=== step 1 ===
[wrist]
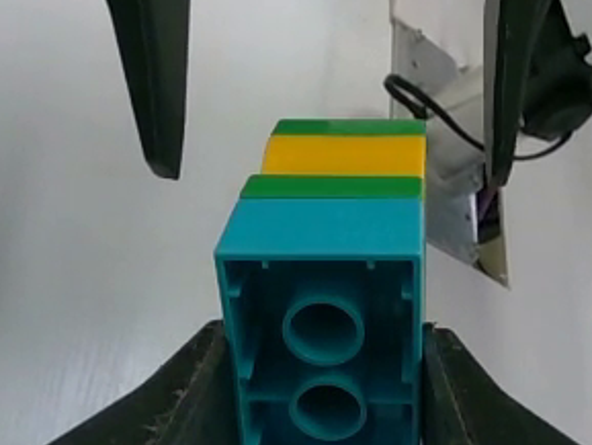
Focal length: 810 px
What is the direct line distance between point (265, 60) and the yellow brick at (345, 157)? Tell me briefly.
Somewhere around 16.0 inches.
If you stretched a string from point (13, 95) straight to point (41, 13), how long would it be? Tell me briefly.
They're about 2.3 inches apart.
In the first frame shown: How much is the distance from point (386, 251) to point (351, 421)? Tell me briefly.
Best guess: 1.3 inches.
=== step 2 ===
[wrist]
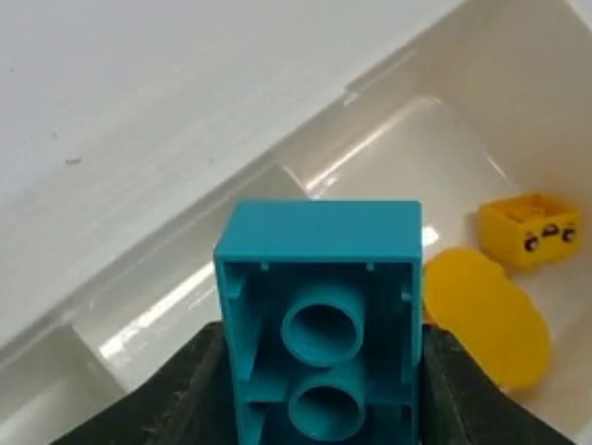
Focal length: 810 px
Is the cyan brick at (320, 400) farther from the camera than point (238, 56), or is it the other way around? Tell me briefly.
My answer is point (238, 56).
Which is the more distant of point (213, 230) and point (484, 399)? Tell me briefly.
I'd go with point (213, 230).
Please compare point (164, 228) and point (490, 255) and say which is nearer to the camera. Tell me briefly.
The nearer one is point (164, 228).
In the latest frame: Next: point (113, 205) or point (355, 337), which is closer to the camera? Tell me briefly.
That would be point (355, 337).
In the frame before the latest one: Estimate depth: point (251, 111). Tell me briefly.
20.4 inches, roughly.
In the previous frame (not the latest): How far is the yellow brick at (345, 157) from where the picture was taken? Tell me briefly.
6.0 inches.
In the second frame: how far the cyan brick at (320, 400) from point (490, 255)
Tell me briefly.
roughly 9.0 inches
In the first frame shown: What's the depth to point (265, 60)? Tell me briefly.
That's 21.5 inches.
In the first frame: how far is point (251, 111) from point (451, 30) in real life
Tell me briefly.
I get 11.2 inches.
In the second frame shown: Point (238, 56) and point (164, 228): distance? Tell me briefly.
Best guess: 5.5 inches.
